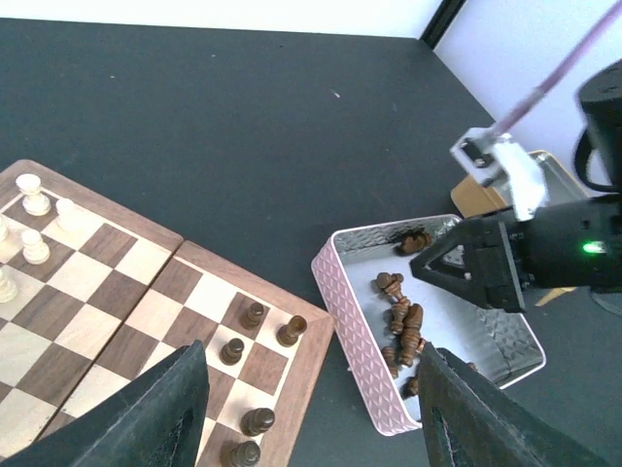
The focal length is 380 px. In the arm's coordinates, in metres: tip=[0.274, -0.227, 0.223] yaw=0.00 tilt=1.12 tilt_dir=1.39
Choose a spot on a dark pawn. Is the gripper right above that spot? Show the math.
Dark pawn: at (258, 420)
Spot straight below the gripper: (209, 456)
Offset right in the image ≈ 0.021 m
Offset up in the image ≈ 0.017 m
Image right, in the arm's axes = (cos(yaw), sin(yaw)) = (cos(0.00), sin(0.00)) = (1.000, 0.000)
Image up, in the arm's axes = (-sin(yaw), cos(yaw)) = (0.000, 1.000)
Move = offset right × image right + offset up × image up = 0.021 × (1.000, 0.000) + 0.017 × (0.000, 1.000) = (0.021, 0.017) m
New position = tip + move = (0.274, -0.227) + (0.021, 0.017) = (0.295, -0.210) m
Length of the move = √(0.021² + 0.017²) = 0.027 m
Lined up (within 0.02 m)? 0.027 ≥ 0.02, so no
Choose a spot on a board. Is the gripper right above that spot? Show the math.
Board: at (76, 297)
Spot straight below the gripper: (209, 456)
Offset right in the image ≈ -0.107 m
Offset up in the image ≈ 0.090 m
Image right, in the arm's axes = (cos(yaw), sin(yaw)) = (cos(0.00), sin(0.00)) = (1.000, 0.000)
Image up, in the arm's axes = (-sin(yaw), cos(yaw)) = (0.000, 1.000)
Move = offset right × image right + offset up × image up = -0.107 × (1.000, 0.000) + 0.090 × (0.000, 1.000) = (-0.107, 0.090) m
New position = tip + move = (0.274, -0.227) + (-0.107, 0.090) = (0.167, -0.137) m
Length of the move = √((-0.107)² + 0.090²) = 0.140 m
Lined up (within 0.02 m)? 0.140 ≥ 0.02, so no
